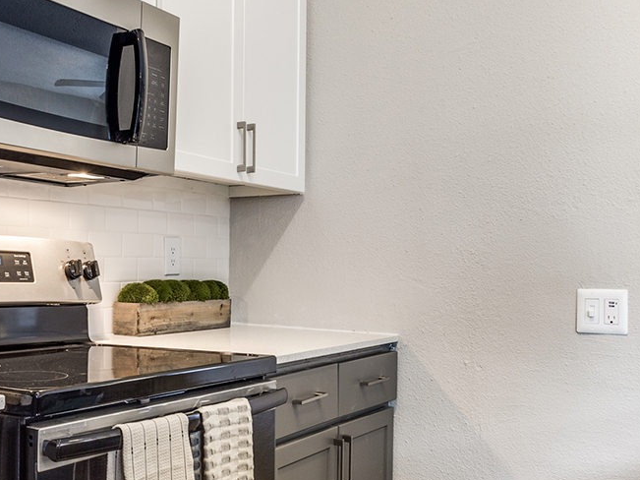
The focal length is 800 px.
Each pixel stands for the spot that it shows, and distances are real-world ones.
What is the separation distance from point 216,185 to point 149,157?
2.58 ft

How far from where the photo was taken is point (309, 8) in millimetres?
2905

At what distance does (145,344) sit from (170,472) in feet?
2.36

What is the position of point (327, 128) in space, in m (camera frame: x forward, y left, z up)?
(2.85, -0.01, 0.39)

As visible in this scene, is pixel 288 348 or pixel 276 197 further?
pixel 276 197

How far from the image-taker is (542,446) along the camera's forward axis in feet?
8.17

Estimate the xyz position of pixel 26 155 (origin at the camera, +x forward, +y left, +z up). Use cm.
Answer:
(180, 69, 20)

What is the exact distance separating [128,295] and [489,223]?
1125mm

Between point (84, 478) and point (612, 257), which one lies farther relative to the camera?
point (612, 257)

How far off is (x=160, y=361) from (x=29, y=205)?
0.69 meters

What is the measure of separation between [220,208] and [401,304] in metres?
0.75

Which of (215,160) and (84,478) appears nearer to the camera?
(84,478)

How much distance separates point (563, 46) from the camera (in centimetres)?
253

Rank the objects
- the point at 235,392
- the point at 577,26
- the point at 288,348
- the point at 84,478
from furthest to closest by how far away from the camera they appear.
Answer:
the point at 577,26 → the point at 288,348 → the point at 235,392 → the point at 84,478

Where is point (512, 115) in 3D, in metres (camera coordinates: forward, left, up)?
(2.59, -0.56, 0.37)

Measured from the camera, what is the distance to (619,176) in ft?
8.01

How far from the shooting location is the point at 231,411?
66.3 inches

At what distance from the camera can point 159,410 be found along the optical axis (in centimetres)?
151

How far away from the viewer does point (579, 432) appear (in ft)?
8.03

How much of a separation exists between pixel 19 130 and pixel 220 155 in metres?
0.83

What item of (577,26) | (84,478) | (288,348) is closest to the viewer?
(84,478)

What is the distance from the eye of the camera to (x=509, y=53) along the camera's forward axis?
2601 millimetres

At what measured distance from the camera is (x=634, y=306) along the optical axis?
2408 millimetres
